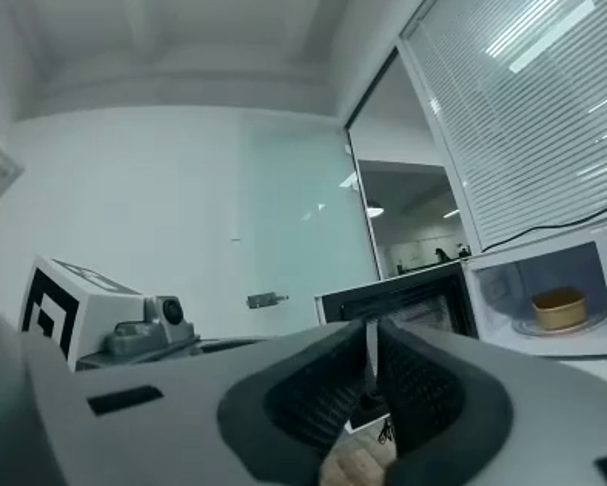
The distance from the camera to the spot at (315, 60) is 214.2 cm.
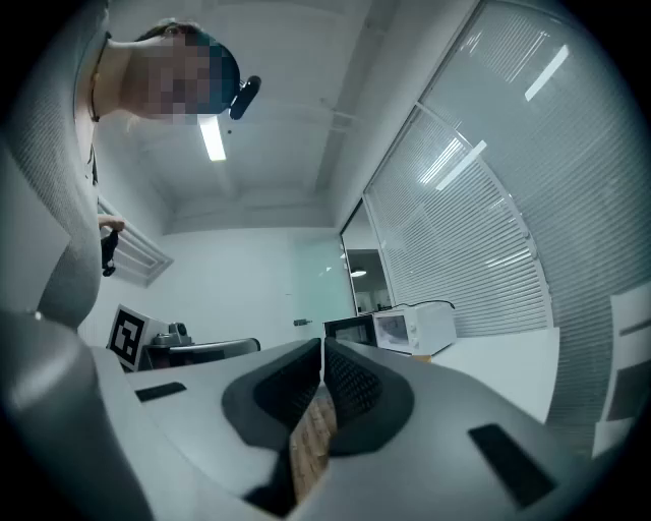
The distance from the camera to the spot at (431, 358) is 55.6 cm.
